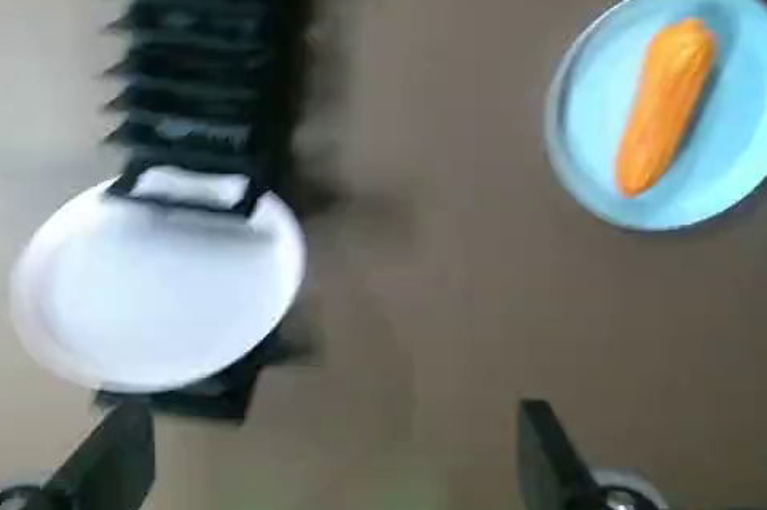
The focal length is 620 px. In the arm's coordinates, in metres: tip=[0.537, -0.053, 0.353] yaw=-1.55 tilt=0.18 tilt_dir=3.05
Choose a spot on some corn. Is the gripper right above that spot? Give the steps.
Corn: at (665, 104)
Where the gripper would land: (373, 130)
Gap right in the picture: about 0.213 m
Gap up in the picture: about 0.027 m
Picture right, in the arm's axes = (cos(yaw), sin(yaw)) = (cos(-1.55), sin(-1.55)) = (0.021, -1.000)
Picture up, in the arm's axes = (-sin(yaw), cos(yaw)) = (1.000, 0.021)
Move = gap right * picture right + gap up * picture up = 0.213 * (0.021, -1.000) + 0.027 * (1.000, 0.021) = (0.031, -0.212) m
Target = tip + move = (0.537, -0.053) + (0.031, -0.212) = (0.568, -0.265) m
Distance to move = sqrt(0.031^2 + (-0.212)^2) = 0.214 m
Lined up (within 0.02 m)? 0.214 >= 0.02, so no
